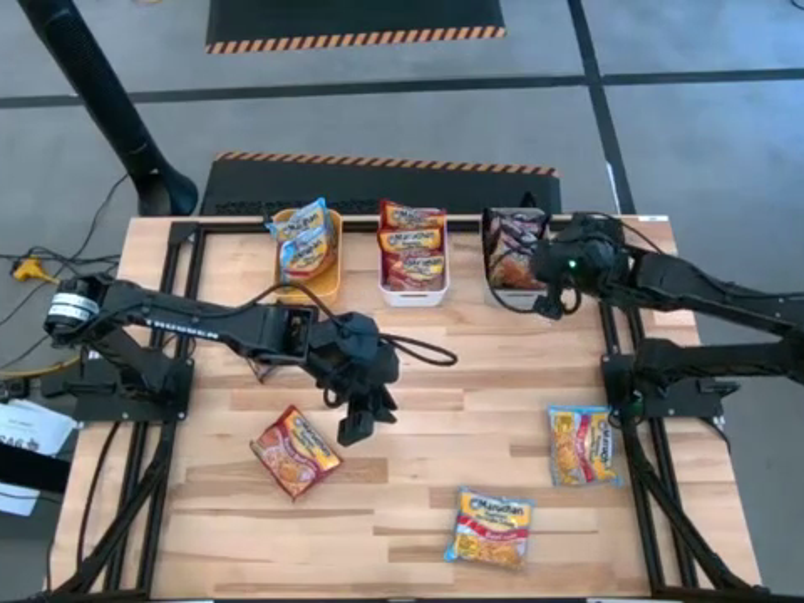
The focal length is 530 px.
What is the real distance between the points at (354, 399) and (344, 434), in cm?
5.9
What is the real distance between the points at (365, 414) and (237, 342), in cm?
19.9
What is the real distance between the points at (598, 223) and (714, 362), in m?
0.28
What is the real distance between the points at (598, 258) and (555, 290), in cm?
15.3
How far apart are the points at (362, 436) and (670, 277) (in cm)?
47.1
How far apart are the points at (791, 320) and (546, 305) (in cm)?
33.1
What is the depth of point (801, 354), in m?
0.68
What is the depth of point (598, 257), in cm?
75.1
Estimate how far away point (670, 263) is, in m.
0.73
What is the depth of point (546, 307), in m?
0.89
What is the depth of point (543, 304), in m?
0.89
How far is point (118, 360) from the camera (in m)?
0.81
